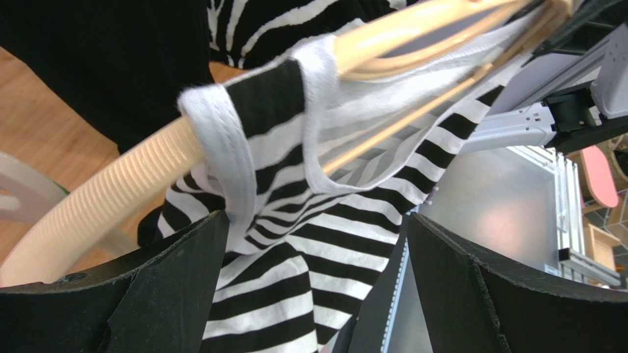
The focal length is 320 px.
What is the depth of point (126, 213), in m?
0.12
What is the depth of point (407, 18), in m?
0.14
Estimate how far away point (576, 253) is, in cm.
73.1
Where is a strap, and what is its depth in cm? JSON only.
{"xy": [221, 139], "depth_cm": 11.5}
